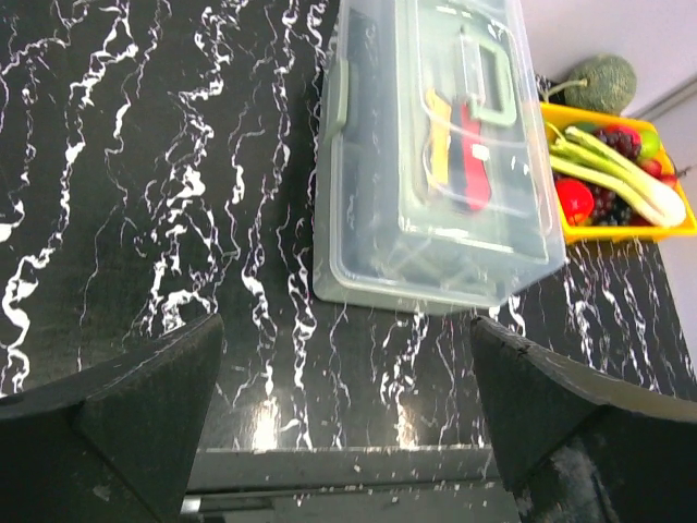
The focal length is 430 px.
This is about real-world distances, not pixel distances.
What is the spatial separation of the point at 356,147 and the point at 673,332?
27.98 inches

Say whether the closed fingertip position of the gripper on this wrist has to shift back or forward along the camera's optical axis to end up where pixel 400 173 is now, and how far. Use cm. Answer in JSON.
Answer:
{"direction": "forward", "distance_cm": 21.2}

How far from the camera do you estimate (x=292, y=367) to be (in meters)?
0.47

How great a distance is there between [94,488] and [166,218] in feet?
1.44

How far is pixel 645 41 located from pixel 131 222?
94.8 centimetres

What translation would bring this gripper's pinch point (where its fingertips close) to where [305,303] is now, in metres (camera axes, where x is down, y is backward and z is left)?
(0.026, -0.355, 0.051)

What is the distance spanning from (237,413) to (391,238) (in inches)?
9.56

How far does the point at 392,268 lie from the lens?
0.40 metres

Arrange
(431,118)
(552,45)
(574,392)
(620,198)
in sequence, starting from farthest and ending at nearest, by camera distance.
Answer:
1. (552,45)
2. (620,198)
3. (431,118)
4. (574,392)

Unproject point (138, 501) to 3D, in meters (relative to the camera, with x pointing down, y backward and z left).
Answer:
(0.050, -0.090, 0.045)

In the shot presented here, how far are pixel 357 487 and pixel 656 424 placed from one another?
46.5 cm

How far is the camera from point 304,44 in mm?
639

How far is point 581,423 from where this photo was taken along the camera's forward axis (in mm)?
78

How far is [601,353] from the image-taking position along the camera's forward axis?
2.203 ft

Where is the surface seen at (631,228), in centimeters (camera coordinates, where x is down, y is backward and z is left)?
(-6.3, -71.4, -47.7)

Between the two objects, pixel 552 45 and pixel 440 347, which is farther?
pixel 552 45

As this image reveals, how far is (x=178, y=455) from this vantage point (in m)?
0.11

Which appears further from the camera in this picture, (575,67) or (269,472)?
(575,67)

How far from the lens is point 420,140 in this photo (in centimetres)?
37.9

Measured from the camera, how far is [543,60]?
0.84 meters

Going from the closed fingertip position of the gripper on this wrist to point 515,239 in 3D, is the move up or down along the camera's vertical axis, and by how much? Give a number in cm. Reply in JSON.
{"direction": "up", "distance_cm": 4.4}

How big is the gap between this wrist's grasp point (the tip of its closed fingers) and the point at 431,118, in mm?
297

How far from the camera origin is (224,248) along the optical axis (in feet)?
1.60

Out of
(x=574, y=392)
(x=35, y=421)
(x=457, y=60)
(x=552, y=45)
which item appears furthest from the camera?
(x=552, y=45)

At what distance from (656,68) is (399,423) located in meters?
0.89

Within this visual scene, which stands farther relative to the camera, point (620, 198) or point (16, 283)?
point (620, 198)

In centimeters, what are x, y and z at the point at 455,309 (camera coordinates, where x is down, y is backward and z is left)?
(5.5, -52.4, -13.0)
